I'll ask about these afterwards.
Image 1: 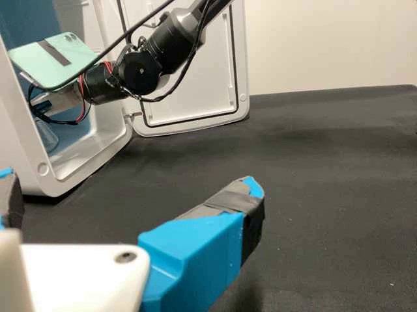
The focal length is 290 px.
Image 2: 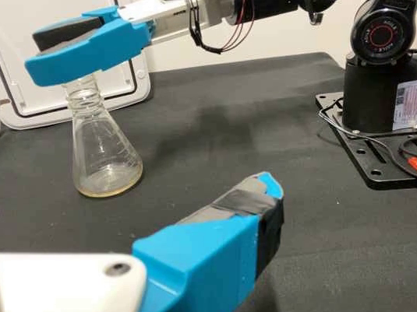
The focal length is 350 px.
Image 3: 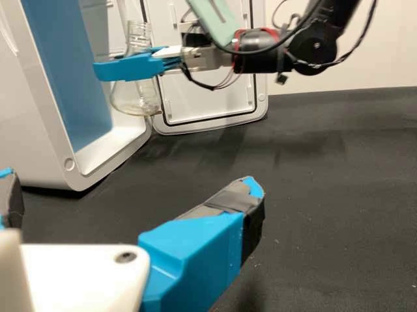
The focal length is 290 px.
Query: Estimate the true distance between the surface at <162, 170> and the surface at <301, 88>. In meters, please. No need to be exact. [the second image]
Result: 0.32 metres
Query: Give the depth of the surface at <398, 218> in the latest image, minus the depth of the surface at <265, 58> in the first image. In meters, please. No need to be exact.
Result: -0.44 metres
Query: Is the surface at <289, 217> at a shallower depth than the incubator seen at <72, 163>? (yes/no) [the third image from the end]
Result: yes
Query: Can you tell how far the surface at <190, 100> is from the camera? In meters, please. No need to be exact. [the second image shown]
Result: 0.64 metres
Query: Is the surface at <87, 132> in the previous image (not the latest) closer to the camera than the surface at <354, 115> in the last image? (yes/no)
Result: yes
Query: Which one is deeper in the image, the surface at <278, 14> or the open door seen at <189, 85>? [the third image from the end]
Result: the surface at <278, 14>
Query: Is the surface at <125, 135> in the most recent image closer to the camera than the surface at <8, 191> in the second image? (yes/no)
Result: no
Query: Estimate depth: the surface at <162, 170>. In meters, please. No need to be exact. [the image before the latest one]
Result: 0.43 metres
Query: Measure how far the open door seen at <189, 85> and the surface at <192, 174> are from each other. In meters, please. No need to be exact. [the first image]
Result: 0.23 metres
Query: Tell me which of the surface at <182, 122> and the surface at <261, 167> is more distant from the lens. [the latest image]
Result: the surface at <182, 122>
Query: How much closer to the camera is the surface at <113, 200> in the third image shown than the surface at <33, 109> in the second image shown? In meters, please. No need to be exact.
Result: 0.18 metres
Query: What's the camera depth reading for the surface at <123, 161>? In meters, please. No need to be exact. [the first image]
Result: 0.53 metres
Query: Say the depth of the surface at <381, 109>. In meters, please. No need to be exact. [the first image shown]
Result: 0.60 metres
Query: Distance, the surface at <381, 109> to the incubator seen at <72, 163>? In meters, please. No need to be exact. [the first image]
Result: 0.59 metres
